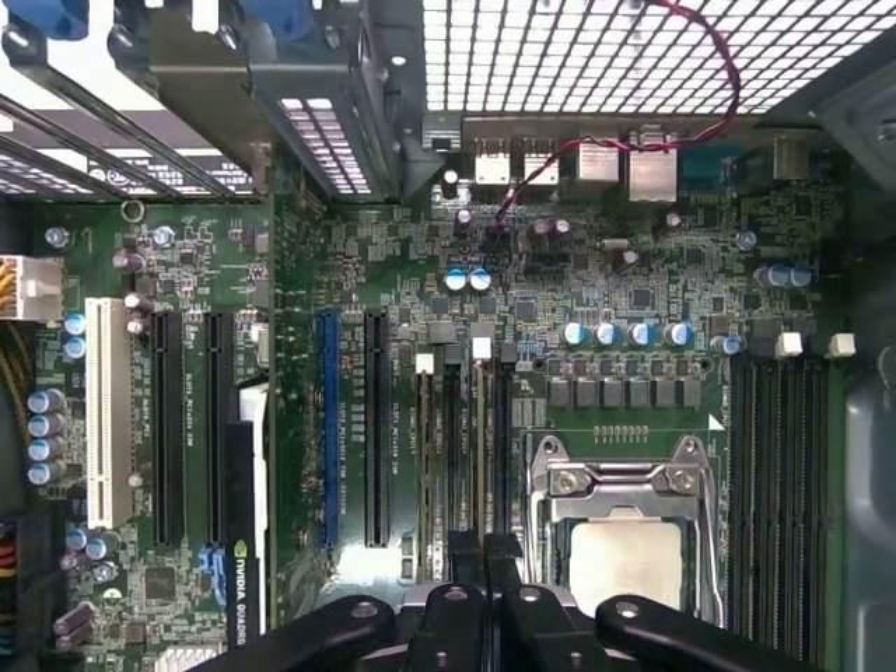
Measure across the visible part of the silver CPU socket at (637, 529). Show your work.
Real size ~ 7.5 cm
Edge pixels: (525, 528), (715, 530)
Size in pixels = sqrt((715 - 525)**2 + (530 - 528)**2) = 190 px
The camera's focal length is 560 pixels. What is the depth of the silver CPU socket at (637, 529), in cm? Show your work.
Distance = focal length * real size / size in pixels = 560 * 7.5 / 190 = 22.1 cm
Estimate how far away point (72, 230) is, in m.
0.215
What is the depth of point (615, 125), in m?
0.186
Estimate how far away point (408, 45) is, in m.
0.137
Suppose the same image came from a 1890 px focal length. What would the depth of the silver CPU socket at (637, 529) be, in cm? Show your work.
Distance = focal length * real size / size in pixels = 1890 * 7.5 / 190 = 74.6 cm
